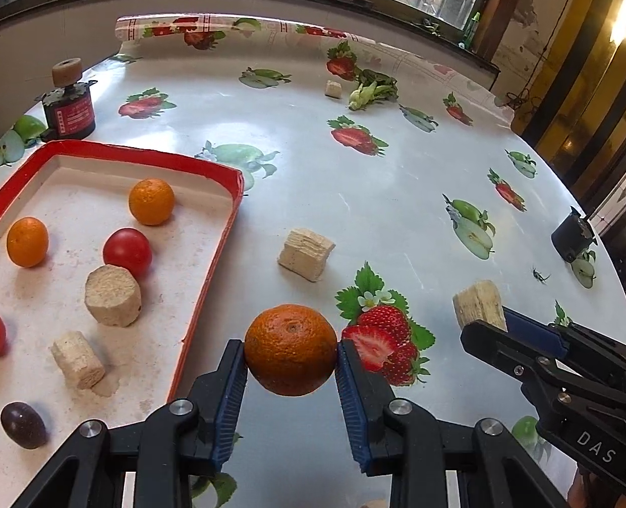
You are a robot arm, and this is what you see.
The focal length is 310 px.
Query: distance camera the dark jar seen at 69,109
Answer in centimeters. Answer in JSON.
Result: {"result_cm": 22.1}
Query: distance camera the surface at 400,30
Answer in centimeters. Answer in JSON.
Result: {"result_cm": 100.8}
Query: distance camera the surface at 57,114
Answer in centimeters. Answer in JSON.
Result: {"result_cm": 21.4}
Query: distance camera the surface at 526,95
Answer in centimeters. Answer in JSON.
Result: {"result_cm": 111.0}
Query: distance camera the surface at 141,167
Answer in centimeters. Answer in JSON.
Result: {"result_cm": 22.7}
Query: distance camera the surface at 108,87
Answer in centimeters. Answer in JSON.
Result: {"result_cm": 33.2}
